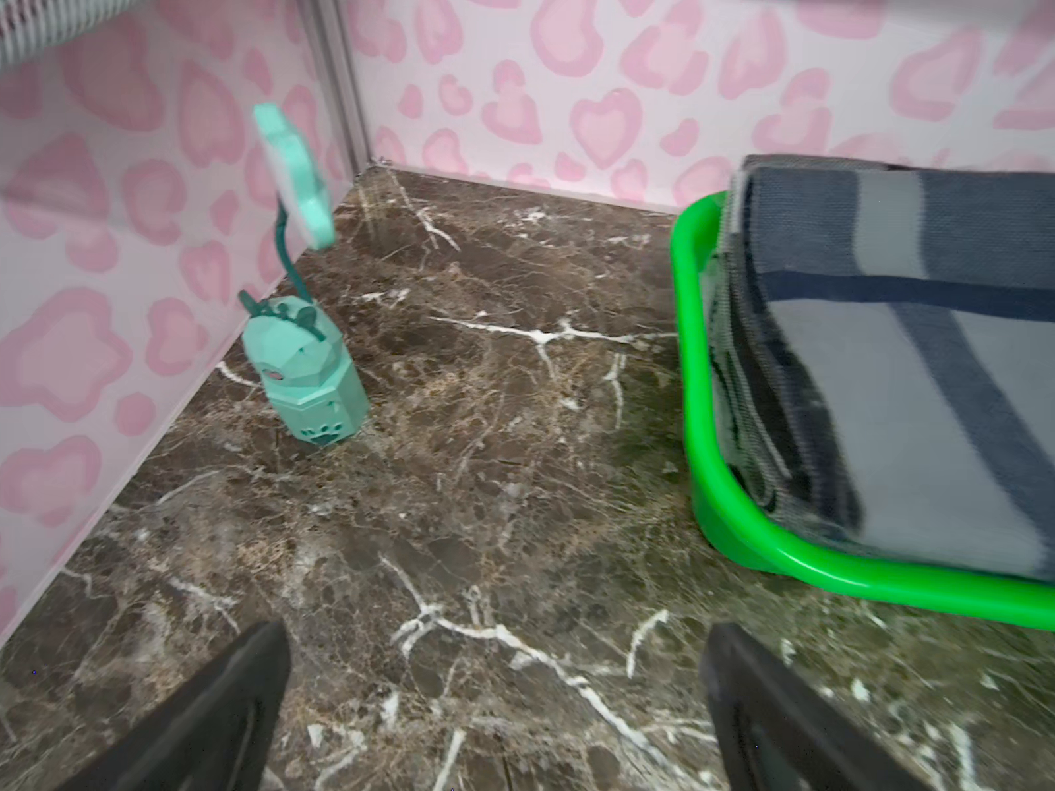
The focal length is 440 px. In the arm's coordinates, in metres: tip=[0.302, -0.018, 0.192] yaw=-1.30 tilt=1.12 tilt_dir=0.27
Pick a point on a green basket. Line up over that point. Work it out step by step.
Green basket: pixel (773, 550)
Where the gripper would land: (496, 711)
Offset right in the image ≈ 0.120 m
Offset up in the image ≈ 0.048 m
Image right, in the arm's axes = (cos(yaw), sin(yaw)) = (cos(-1.30), sin(-1.30)) = (0.267, -0.964)
Image up, in the arm's axes = (-sin(yaw), cos(yaw)) = (0.964, 0.267)
Move = offset right × image right + offset up × image up = 0.120 × (0.267, -0.964) + 0.048 × (0.964, 0.267) = (0.078, -0.103) m
New position = tip + move = (0.302, -0.018) + (0.078, -0.103) = (0.380, -0.121) m
Length of the move = √(0.078² + (-0.103)²) = 0.129 m
Lined up before the move (within 0.02 m)? 0.129 ≥ 0.02, so no
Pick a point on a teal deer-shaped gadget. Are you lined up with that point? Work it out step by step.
Teal deer-shaped gadget: pixel (294, 344)
Where the gripper would land: (496, 711)
Offset right in the image ≈ -0.124 m
Offset up in the image ≈ 0.173 m
Image right, in the arm's axes = (cos(yaw), sin(yaw)) = (cos(-1.30), sin(-1.30)) = (0.267, -0.964)
Image up, in the arm's axes = (-sin(yaw), cos(yaw)) = (0.964, 0.267)
Move = offset right × image right + offset up × image up = -0.124 × (0.267, -0.964) + 0.173 × (0.964, 0.267) = (0.134, 0.166) m
New position = tip + move = (0.302, -0.018) + (0.134, 0.166) = (0.436, 0.148) m
Length of the move = √(0.134² + 0.166²) = 0.213 m
Lined up (within 0.02 m)? 0.213 ≥ 0.02, so no
